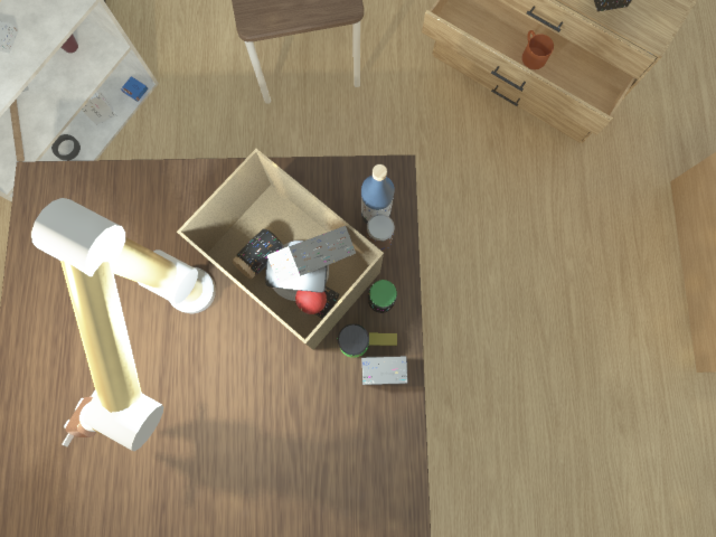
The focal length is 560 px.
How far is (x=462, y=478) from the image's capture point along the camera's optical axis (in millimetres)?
2050

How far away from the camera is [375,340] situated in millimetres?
1393

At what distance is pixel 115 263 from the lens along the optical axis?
3.099ft

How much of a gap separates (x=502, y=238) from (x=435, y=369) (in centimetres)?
58.2

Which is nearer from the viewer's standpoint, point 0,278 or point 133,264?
point 133,264

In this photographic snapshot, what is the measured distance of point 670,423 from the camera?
2.088m

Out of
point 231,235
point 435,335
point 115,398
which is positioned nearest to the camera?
point 115,398

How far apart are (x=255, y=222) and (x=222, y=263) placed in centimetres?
13.8

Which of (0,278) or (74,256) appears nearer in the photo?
(74,256)

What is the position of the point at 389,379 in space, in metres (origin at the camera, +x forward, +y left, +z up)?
(1.321, -0.075, -0.261)

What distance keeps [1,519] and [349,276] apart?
100.8 cm

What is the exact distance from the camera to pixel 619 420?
2091 mm

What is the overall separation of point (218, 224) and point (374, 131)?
1115 millimetres

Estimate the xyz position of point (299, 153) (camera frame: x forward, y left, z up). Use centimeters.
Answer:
(230.7, 24.0, 46.9)

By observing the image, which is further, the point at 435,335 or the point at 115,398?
the point at 435,335

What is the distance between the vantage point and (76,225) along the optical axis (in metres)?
0.830

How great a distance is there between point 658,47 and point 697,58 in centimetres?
88.4

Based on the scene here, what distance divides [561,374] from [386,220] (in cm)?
115.7

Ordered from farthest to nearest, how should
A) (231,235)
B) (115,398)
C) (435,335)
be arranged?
(435,335), (231,235), (115,398)

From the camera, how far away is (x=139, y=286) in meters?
1.448

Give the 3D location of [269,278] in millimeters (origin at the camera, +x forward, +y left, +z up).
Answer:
(1326, 209, -22)

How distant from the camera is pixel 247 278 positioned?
1.449m

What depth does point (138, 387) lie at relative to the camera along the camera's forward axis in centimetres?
96.4
